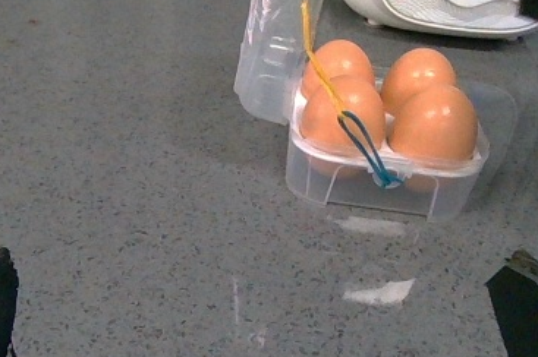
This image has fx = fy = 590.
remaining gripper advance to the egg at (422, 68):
22.4 centimeters
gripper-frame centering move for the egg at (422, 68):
11.3 centimeters right / 5.2 centimeters down
